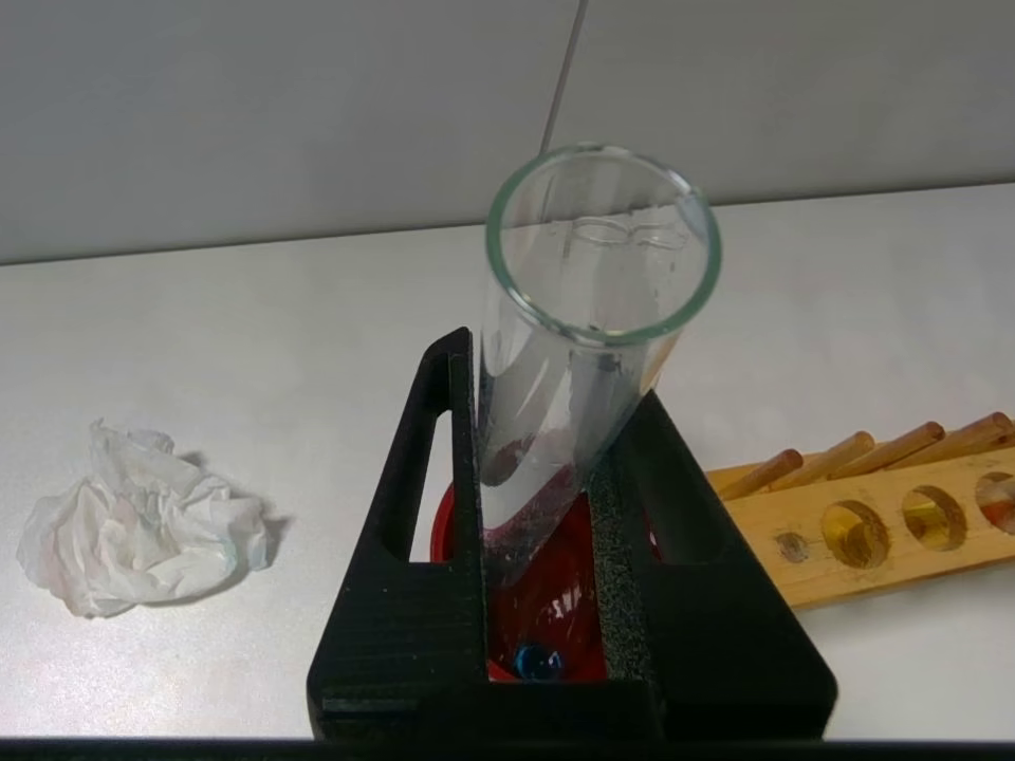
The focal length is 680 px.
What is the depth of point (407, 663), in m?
0.071
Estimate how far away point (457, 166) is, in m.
0.332
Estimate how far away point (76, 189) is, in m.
0.301
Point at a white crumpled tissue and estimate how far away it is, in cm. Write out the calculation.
Position in the image: (137, 521)
Endpoints: (97, 617), (197, 466)
Apparent size = √((197 - 97)² + (617 - 466)²) = 181 px
Physical size ≈ 7.2 cm
Depth = focal length × physical size / apparent size = 680 × 7.2 / 181 = 27.0 cm
